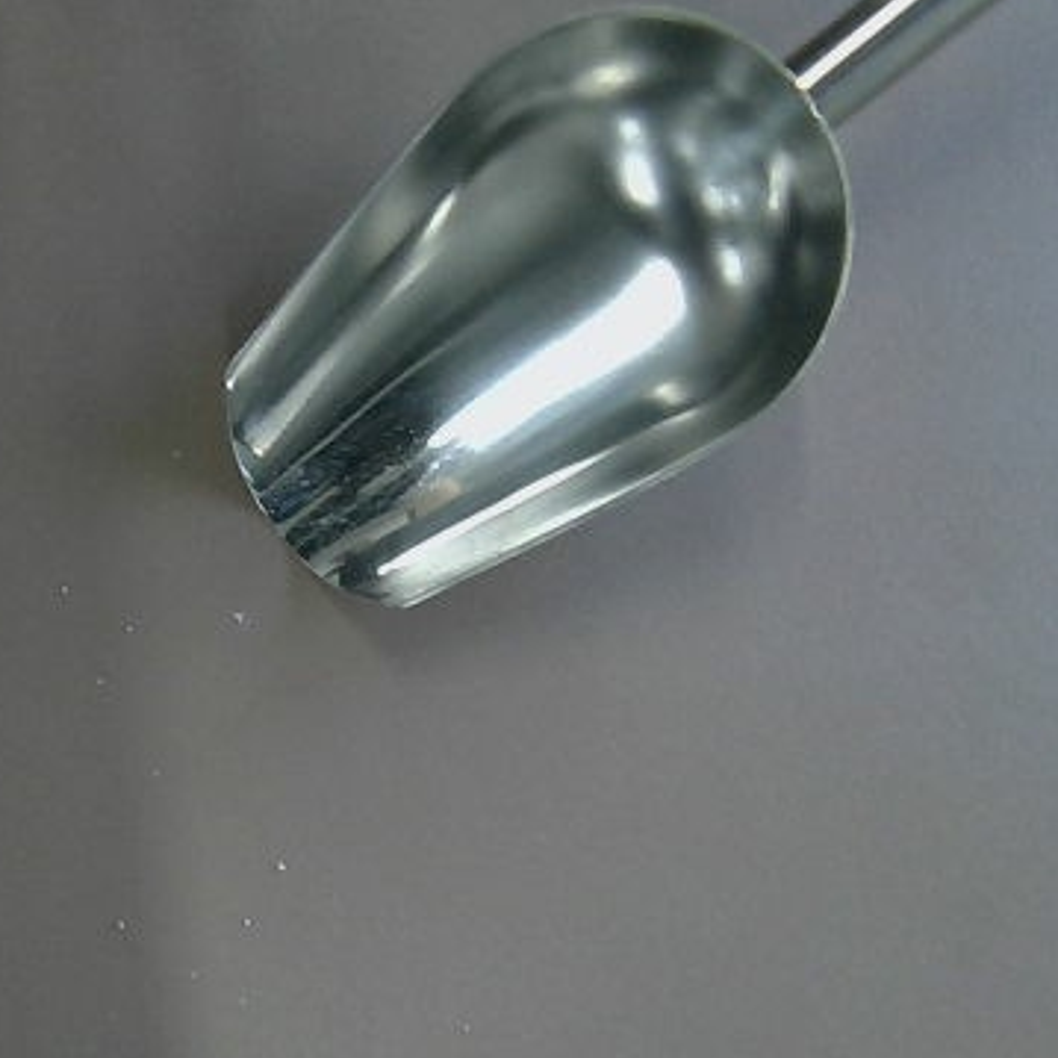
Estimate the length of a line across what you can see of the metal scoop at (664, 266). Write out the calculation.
True span ≈ 9.3 cm
Edge pixels: (470, 83), (785, 381)
Apparent span = √((785 − 470)² + (381 − 83)²) = 434 px
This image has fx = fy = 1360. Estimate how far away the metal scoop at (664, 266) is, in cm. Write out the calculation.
Depth = focal length × true span ÷ apparent span = 1360 × 9.3 ÷ 434 = 29.1 cm
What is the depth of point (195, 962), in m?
0.340
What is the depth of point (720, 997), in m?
0.338
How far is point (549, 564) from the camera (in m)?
0.334
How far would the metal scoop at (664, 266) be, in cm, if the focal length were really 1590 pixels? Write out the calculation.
Depth = focal length × true span ÷ apparent span = 1590 × 9.3 ÷ 434 = 34.1 cm
